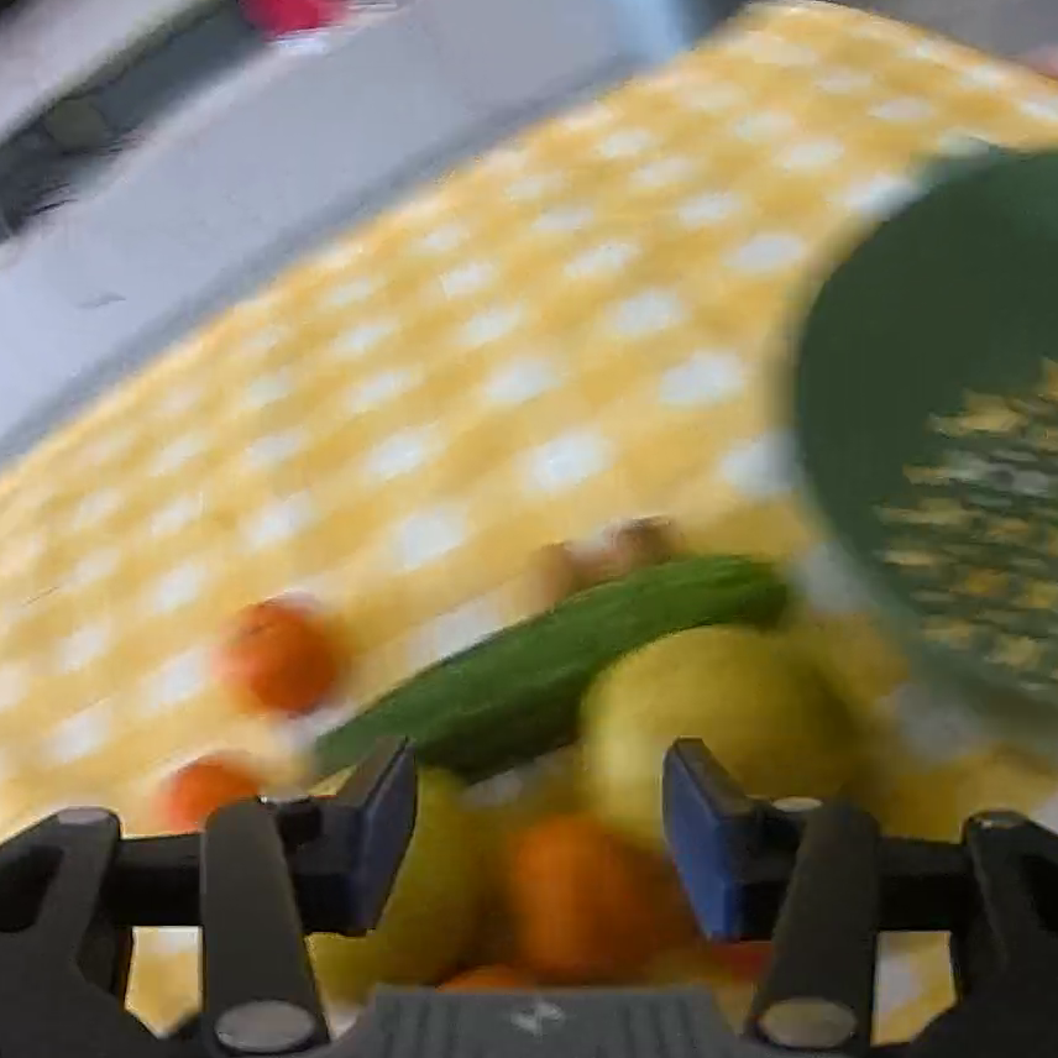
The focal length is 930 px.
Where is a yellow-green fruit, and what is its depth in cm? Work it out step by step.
Location: (742, 691)
Edges: (582, 763), (834, 692)
Apparent size = sqrt((834 - 582)^2 + (763 - 692)^2) = 262 px
True size ≈ 6.1 cm
Depth = focal length * true size / apparent size = 930 * 6.1 / 262 = 21.7 cm
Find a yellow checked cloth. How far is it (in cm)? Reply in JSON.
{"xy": [543, 351], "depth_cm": 40.5}
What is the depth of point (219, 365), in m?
0.531
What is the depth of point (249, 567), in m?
0.393
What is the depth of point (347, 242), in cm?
56.5
